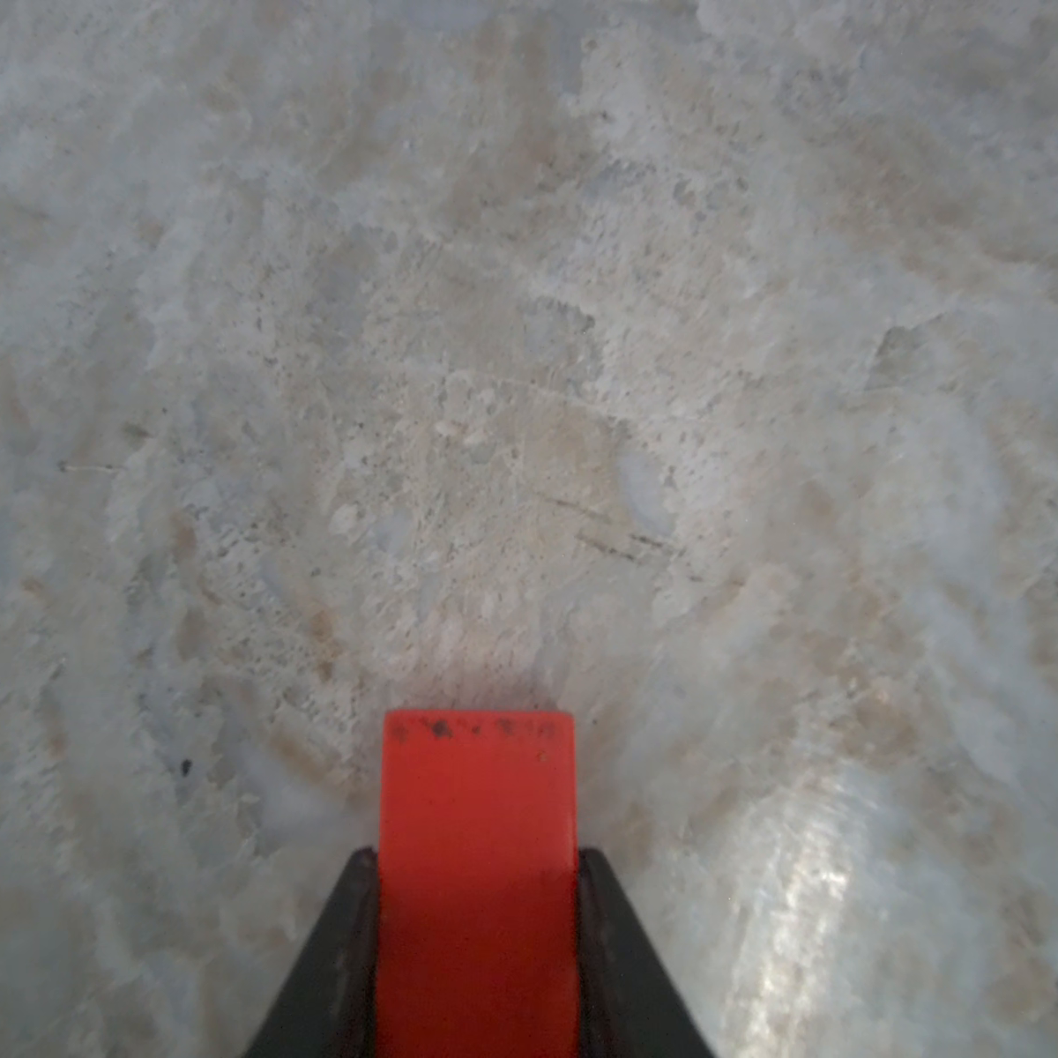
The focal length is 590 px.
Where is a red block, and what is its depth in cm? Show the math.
Position in the image: (476, 986)
Edge pixels: (380, 884), (576, 884)
Size in pixels = 576 - 380 = 196 px
Actual size ≈ 2.9 cm
Distance from the camera = focal length · actual size / size in pixels = 590 · 2.9 / 196 = 8.7 cm
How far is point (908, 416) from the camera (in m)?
0.11
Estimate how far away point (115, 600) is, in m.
0.11
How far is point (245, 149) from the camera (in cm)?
13.3
